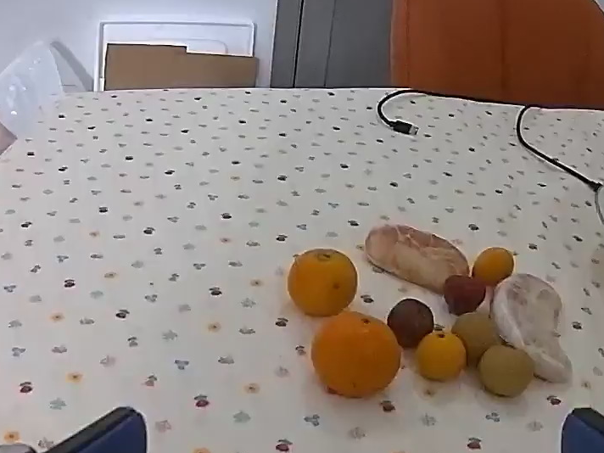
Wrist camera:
Picture the camera frozen in place: which way must the little brown fruits at column 506, row 370 move to reach the horizontal centre of the image?
Answer:
left
The little brown fruits at column 506, row 370 stays where it is. Does the orange at column 356, row 353 need to be moved left or right to reach it?
Answer:
right
Would the orange at column 356, row 353 be too wide to fit between fingers spread 6 cm apart?
Answer:
no
